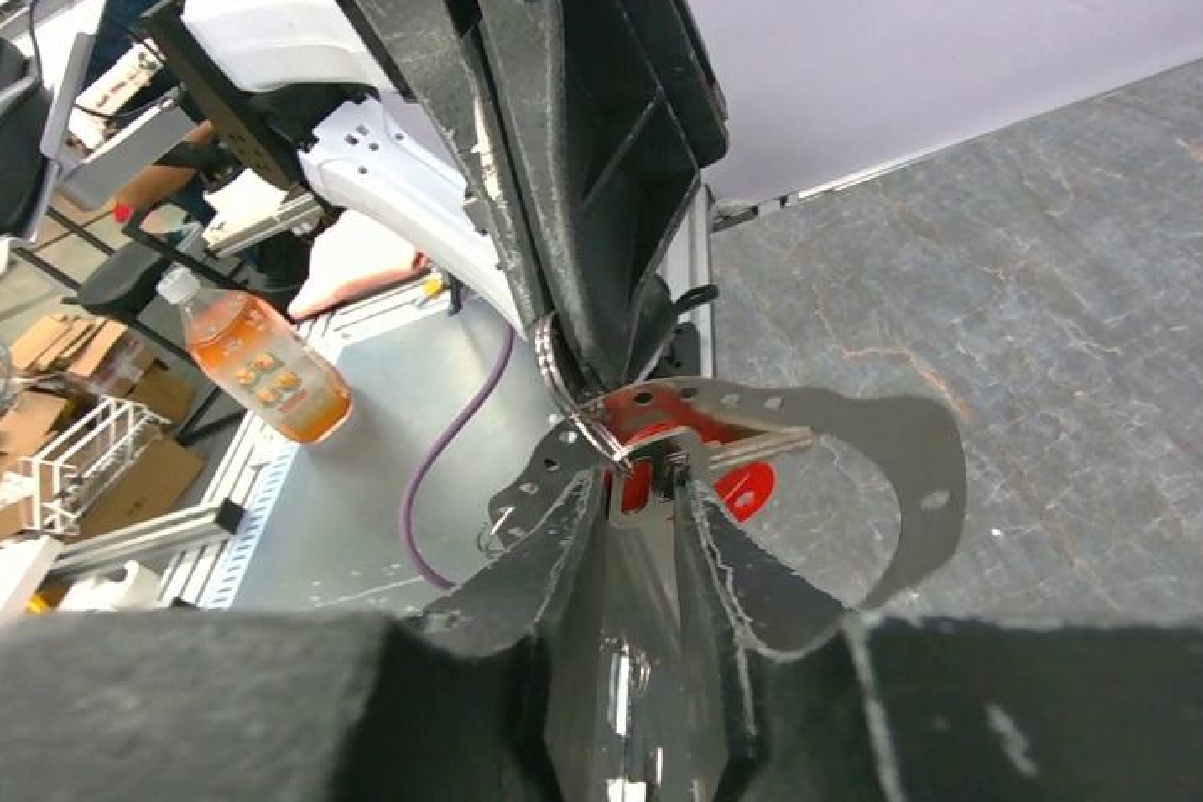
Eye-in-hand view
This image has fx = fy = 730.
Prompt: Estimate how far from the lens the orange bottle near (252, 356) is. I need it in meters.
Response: Its depth is about 0.671 m.

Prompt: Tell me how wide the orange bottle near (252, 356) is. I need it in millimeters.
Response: About 82 mm across.

